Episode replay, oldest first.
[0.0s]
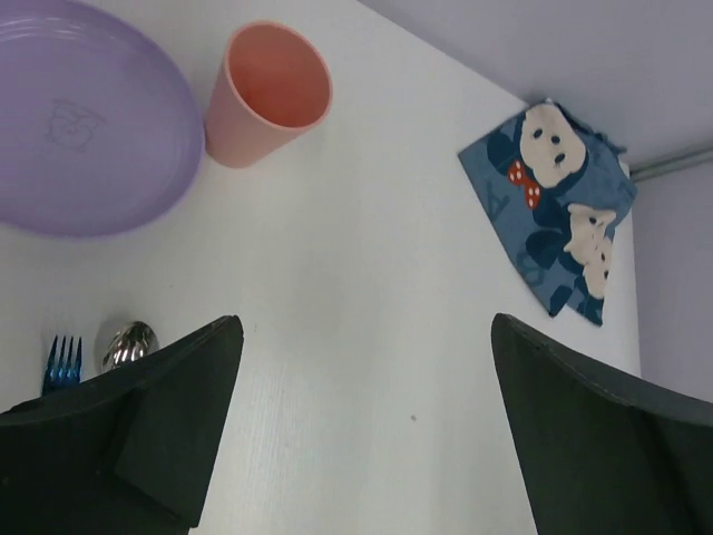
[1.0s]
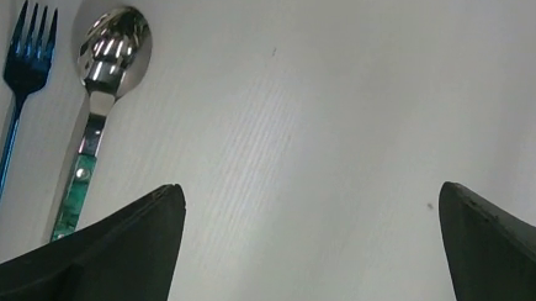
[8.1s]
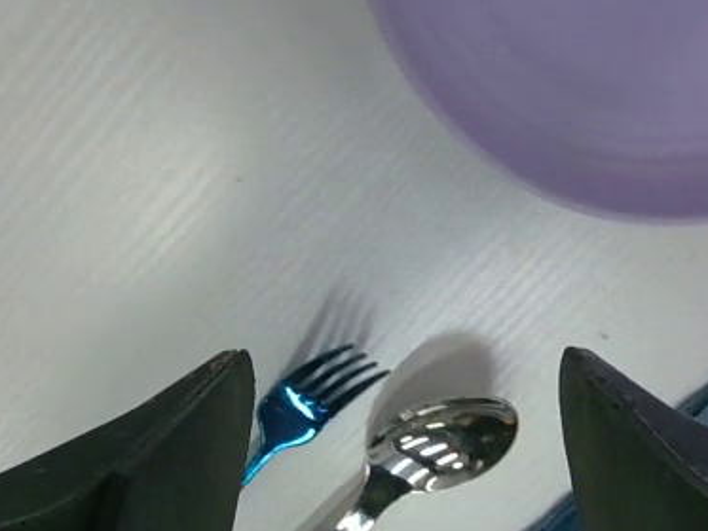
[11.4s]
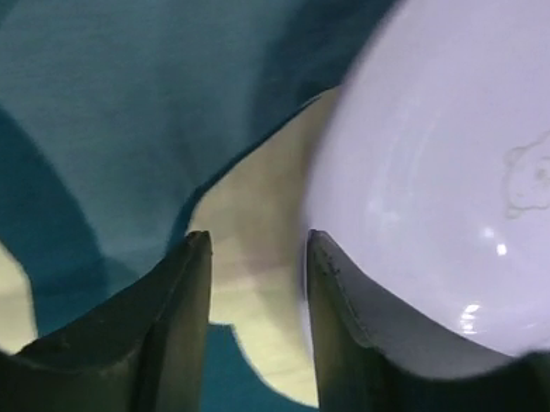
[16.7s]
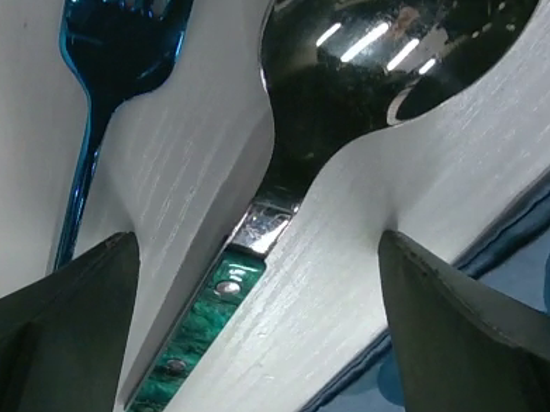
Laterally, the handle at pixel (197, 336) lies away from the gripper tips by 1.8cm to the left.
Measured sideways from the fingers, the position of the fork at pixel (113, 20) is 2.8cm to the left.
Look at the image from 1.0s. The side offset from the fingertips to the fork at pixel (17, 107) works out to 17.8cm to the left.
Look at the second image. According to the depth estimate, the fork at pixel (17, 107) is 28.9cm from the camera.
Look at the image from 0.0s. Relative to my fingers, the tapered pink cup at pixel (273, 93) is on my left.
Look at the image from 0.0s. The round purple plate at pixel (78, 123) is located 34.4cm from the end effector's fingertips.
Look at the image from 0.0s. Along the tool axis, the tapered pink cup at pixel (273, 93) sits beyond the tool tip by 27.9cm.
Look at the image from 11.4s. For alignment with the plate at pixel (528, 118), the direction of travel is right.
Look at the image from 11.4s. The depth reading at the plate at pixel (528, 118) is 16.7cm.
